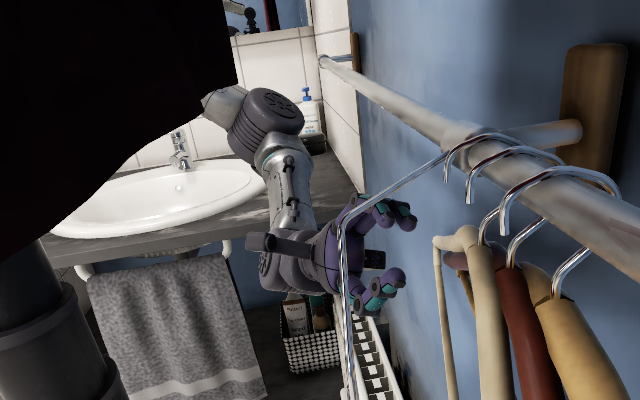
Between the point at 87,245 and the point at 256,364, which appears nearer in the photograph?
the point at 87,245

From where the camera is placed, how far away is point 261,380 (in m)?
1.012

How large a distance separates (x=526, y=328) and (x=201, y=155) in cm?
130.4

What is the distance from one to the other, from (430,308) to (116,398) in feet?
1.466

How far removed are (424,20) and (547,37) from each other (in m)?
0.186

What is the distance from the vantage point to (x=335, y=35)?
866 millimetres

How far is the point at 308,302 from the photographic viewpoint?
4.473 feet

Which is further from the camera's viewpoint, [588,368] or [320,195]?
[320,195]

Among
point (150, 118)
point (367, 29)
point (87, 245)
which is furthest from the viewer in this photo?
point (87, 245)

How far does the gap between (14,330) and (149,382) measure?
623mm

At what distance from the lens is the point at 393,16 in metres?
0.470

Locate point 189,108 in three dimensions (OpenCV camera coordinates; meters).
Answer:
(-0.030, -0.021, 0.090)

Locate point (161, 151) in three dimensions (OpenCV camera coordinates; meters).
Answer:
(-0.533, -0.163, 1.317)

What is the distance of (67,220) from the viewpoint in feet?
2.993

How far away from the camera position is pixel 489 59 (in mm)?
278

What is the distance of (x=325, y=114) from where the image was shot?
1.314m

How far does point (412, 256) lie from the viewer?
56.2 centimetres

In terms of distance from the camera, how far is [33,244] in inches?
17.86

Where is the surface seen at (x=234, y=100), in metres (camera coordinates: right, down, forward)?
(-0.108, -0.126, 0.496)

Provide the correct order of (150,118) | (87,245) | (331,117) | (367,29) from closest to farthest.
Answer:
(150,118) → (367,29) → (87,245) → (331,117)

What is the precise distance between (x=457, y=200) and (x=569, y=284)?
150mm

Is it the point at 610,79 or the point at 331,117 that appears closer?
the point at 610,79

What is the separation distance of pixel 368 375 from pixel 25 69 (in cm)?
71.6
